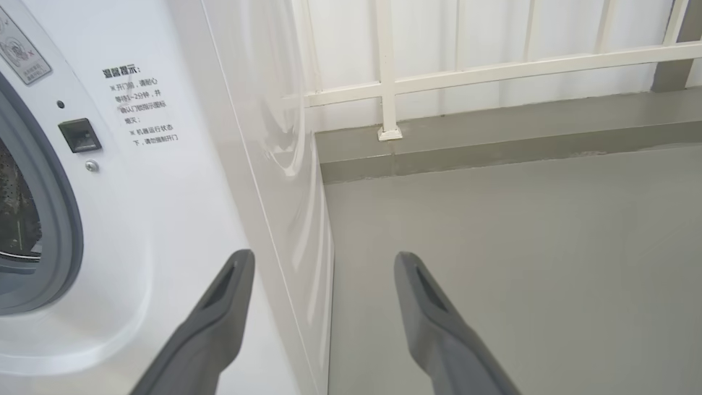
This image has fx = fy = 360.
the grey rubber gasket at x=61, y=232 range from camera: 25.6 cm
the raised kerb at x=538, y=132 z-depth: 100.4 cm
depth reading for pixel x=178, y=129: 19.8 cm
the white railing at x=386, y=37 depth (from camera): 88.3 cm
